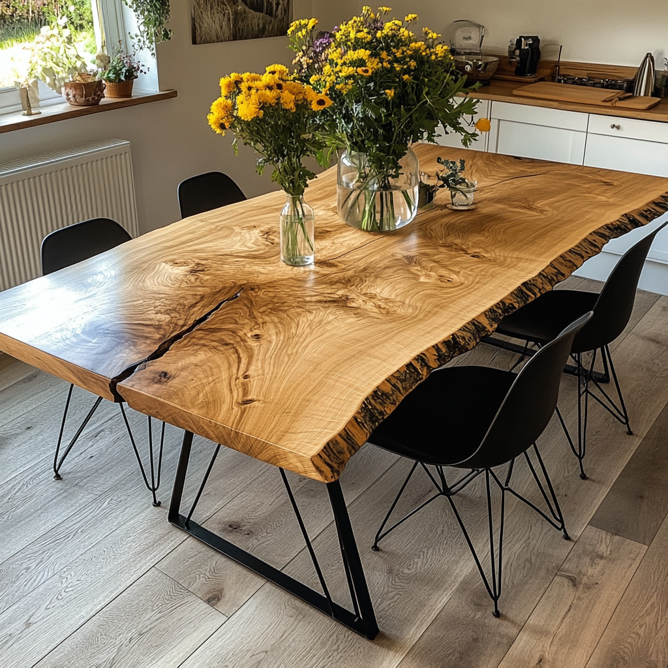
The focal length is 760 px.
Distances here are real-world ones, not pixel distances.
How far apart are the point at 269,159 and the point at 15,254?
6.08 ft

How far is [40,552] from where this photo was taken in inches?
87.5

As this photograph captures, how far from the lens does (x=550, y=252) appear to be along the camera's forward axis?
2250 millimetres

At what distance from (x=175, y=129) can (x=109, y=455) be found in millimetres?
2113

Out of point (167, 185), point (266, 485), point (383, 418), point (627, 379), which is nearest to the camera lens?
point (383, 418)

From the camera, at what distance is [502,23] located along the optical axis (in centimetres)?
447

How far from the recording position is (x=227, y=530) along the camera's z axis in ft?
7.59

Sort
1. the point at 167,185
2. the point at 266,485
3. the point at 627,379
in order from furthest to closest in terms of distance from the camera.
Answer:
the point at 167,185 → the point at 627,379 → the point at 266,485

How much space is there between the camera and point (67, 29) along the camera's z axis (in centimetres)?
362

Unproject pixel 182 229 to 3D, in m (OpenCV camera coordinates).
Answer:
(-0.50, -0.34, 2.48)

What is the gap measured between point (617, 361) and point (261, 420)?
225cm

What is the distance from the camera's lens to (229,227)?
250 cm

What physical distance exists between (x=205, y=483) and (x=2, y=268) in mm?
1553

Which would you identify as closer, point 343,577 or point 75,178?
point 343,577

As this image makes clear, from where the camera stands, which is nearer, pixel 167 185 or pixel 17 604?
pixel 17 604

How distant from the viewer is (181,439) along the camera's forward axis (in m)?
2.76

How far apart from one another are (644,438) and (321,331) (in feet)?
5.05

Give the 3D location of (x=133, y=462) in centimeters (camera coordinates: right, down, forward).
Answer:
(-69, 44, 261)

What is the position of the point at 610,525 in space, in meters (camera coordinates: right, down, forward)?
(0.85, 0.59, 2.33)

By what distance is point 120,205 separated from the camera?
3.77 meters

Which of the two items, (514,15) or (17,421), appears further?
(514,15)

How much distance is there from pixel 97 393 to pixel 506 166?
2093 millimetres

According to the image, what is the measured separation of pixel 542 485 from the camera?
2.52 meters
